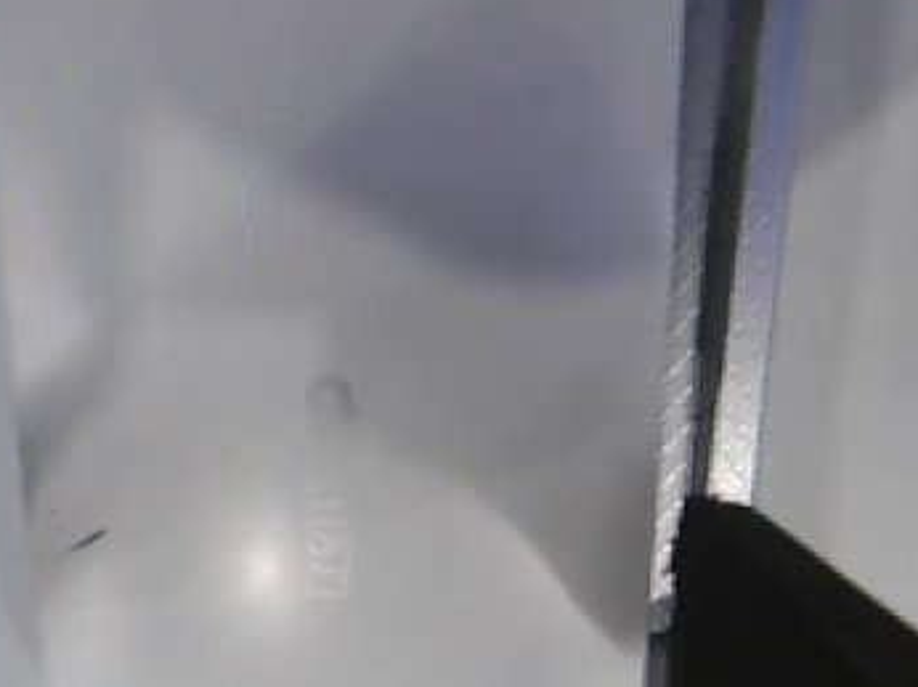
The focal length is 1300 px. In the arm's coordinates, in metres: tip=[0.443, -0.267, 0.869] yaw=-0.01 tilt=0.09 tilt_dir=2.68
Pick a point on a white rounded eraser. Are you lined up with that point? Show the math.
White rounded eraser: at (332, 335)
Going straight down, the gripper lands at: (303, 542)
Gap right in the picture: about 0.003 m
Gap up in the picture: about 0.021 m
Picture right, in the arm's axes = (cos(yaw), sin(yaw)) = (cos(-0.01), sin(-0.01)) = (1.000, -0.010)
Picture up, in the arm's axes = (-sin(yaw), cos(yaw)) = (0.010, 1.000)
Move = gap right * picture right + gap up * picture up = 0.003 * (1.000, -0.010) + 0.021 * (0.010, 1.000) = (0.003, 0.021) m
New position = tip + move = (0.443, -0.267) + (0.003, 0.021) = (0.446, -0.246) m
Distance to move = sqrt(0.003^2 + 0.021^2) = 0.021 m
Lined up (within 0.02 m)? 0.021 >= 0.02, so no
